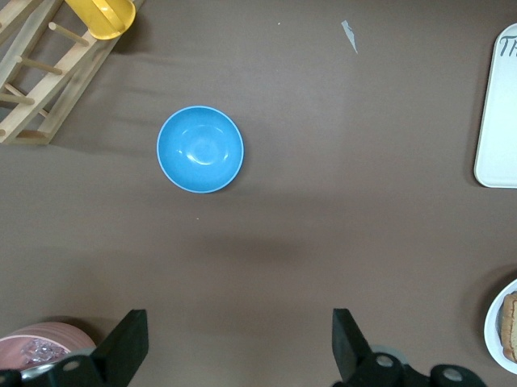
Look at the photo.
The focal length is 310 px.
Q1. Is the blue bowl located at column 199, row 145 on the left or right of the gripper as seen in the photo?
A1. left

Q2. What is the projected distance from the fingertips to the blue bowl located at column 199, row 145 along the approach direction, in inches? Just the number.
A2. 14.4

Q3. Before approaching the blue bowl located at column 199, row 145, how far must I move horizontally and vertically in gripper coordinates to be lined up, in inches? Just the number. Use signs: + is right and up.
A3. (-3.6, 4.6)

